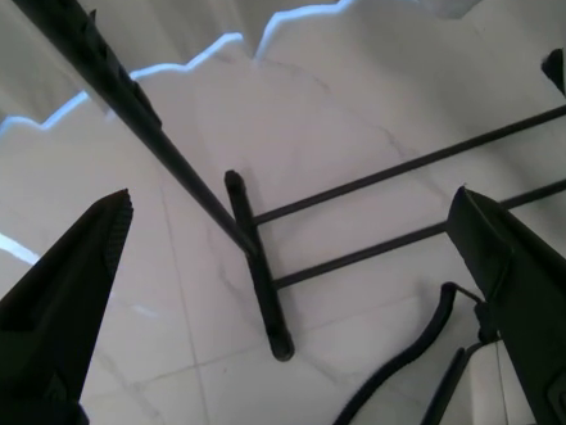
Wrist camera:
Comparing how far the surface at (442, 180) and the surface at (248, 84) are from the camera, the farther is the surface at (248, 84).
Comparing how far the surface at (463, 139) and the surface at (13, 207) are from the camera, the farther is the surface at (13, 207).
From the viewpoint of this photo, the surface at (290, 131) is 95.5 cm away.
